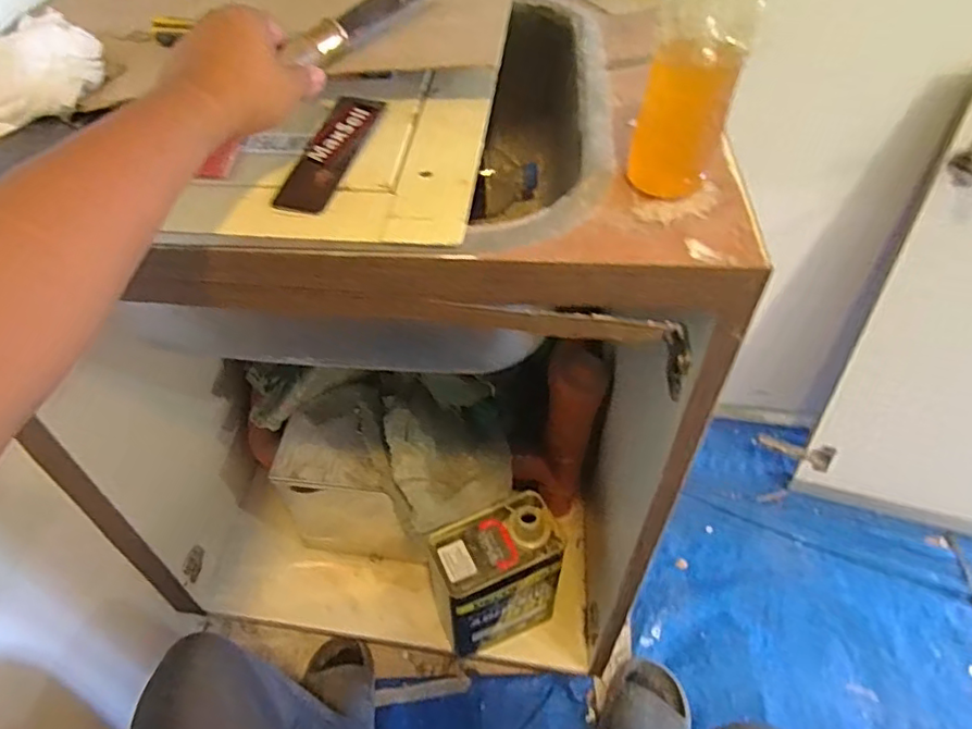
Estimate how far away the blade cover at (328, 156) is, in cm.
47.2
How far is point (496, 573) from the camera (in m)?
0.831
